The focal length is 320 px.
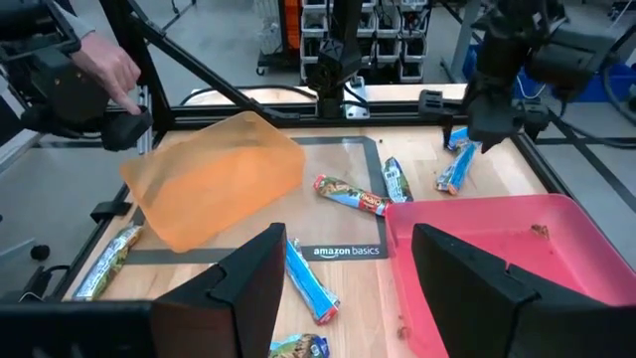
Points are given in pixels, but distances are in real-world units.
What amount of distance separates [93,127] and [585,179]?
222.0cm

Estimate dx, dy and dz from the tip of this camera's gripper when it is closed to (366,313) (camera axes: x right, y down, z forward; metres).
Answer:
(0.047, 0.145, 0.286)

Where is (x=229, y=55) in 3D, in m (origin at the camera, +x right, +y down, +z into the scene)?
(-0.852, -1.186, 3.027)

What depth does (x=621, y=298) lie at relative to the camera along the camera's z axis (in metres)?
0.36

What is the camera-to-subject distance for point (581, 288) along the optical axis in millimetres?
404

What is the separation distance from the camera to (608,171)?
70.62 inches

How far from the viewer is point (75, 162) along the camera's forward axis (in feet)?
6.49

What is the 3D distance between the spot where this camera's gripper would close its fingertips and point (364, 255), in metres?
0.36

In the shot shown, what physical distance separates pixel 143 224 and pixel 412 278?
0.42m

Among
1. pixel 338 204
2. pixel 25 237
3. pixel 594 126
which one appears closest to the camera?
pixel 338 204

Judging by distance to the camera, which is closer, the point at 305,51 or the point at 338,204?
the point at 338,204

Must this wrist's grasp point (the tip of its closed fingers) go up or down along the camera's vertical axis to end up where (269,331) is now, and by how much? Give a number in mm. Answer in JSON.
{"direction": "down", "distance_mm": 21}

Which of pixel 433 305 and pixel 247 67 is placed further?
pixel 247 67

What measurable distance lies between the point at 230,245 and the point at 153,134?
1.114 ft

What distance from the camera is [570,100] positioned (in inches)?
15.09

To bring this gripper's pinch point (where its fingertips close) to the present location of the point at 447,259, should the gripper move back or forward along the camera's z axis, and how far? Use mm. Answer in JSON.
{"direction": "back", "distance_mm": 27}

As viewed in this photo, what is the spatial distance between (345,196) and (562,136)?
217.3cm

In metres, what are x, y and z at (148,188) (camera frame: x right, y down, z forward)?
(-0.285, 0.013, 0.535)

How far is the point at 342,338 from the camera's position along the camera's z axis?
374 millimetres

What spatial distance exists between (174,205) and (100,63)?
9.48 inches

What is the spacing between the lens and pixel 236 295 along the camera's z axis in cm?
6.0

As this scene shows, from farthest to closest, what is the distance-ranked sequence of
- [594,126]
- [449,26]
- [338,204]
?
1. [449,26]
2. [594,126]
3. [338,204]

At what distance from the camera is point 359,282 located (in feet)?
1.40

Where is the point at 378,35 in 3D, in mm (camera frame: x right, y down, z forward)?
(384, -947, 2085)

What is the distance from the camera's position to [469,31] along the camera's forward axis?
237.2cm

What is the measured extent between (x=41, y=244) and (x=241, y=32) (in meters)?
2.78

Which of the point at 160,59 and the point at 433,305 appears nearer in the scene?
the point at 433,305
